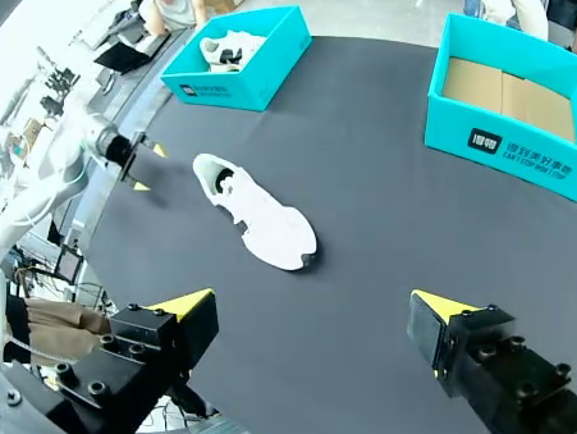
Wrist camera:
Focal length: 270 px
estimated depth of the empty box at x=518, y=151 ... 31.2 cm
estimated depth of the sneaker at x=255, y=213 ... 45.9 cm
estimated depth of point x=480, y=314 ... 7.4 cm
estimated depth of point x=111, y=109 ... 112.4 cm
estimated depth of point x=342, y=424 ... 35.4 cm
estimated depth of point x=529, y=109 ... 37.5 cm
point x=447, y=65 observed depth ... 46.5 cm
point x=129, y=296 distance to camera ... 62.1 cm
